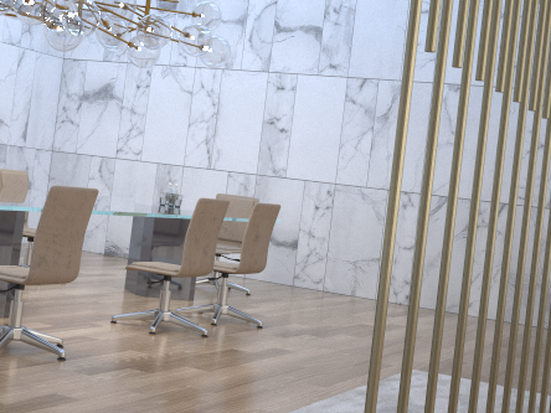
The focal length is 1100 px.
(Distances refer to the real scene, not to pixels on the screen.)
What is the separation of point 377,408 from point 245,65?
7929 millimetres

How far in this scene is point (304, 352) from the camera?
7888 mm

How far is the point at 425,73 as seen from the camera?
12574mm

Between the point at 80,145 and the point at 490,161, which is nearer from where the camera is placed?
the point at 490,161

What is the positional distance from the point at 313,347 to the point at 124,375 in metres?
2.37

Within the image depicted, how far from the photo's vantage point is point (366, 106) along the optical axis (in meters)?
12.8

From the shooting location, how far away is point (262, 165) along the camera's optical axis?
13.3m

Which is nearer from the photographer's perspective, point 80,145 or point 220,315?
point 220,315

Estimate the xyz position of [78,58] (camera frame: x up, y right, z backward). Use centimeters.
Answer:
(196, -260, -1437)

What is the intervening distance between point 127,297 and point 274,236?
3698 millimetres

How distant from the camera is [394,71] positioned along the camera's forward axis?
500 inches

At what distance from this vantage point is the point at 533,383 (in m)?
4.09

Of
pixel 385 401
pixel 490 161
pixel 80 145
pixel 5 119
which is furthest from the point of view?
pixel 80 145

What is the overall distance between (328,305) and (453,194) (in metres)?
8.70

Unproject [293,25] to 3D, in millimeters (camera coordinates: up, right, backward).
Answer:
(2173, 216, -13204)

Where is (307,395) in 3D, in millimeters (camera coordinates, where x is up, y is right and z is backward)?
(-1049, 169, -6290)

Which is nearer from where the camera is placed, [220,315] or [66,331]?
[66,331]

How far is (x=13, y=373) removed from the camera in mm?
5691

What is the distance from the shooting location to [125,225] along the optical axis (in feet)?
46.0

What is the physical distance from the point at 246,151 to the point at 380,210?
181cm

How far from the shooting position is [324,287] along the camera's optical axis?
510 inches

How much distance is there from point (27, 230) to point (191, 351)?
3.37m

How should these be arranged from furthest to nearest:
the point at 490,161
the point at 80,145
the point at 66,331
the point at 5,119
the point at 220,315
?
the point at 80,145 > the point at 5,119 > the point at 490,161 > the point at 220,315 > the point at 66,331
